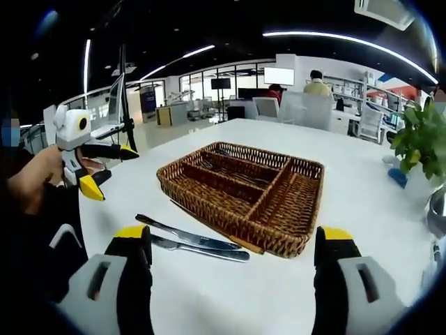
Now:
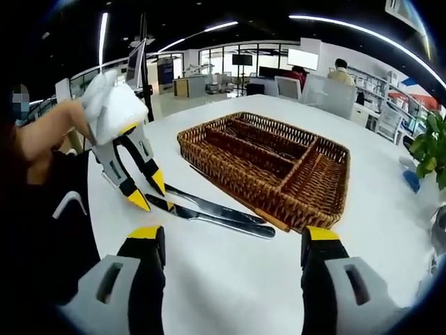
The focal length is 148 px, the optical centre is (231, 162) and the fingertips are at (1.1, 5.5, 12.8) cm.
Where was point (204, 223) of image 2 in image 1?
[185, 252]
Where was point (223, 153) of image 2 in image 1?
[200, 186]
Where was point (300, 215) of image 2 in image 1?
[269, 239]
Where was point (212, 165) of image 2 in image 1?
[188, 199]
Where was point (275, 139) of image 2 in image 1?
[248, 167]
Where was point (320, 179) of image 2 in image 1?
[294, 199]
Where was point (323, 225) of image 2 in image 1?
[293, 245]
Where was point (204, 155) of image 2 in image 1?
[180, 192]
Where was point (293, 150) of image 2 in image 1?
[266, 174]
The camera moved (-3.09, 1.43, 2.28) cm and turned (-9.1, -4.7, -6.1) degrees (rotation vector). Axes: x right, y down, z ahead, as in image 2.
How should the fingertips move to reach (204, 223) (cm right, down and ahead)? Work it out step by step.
Same point in image 1: (185, 252)
Lens distortion: too large to triangulate
Depth by eye ≈ 19.8 cm
Right of the camera ≈ -3.8 cm
Down from the camera ≈ 8.8 cm
From the fingertips = (right, down, depth) − fingertips = (-3.8, 8.8, 19.8) − (1.1, 5.5, 12.8) = (-4.9, 3.3, 7.0) cm
Between the fingers? no
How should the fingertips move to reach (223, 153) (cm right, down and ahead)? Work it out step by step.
Same point in image 1: (200, 186)
Lens distortion: too large to triangulate
Depth by eye ≈ 33.8 cm
Right of the camera = (x − centre x) × depth / focal length = (223 − 231) × 33.8 / 148 = -1.8 cm
Down from the camera = (y − centre y) × depth / focal length = (153 − 162) × 33.8 / 148 = -2.1 cm
From the fingertips = (right, down, depth) − fingertips = (-1.8, -2.1, 33.8) − (1.1, 5.5, 12.8) = (-2.9, -7.6, 21.0) cm
Between the fingers? no
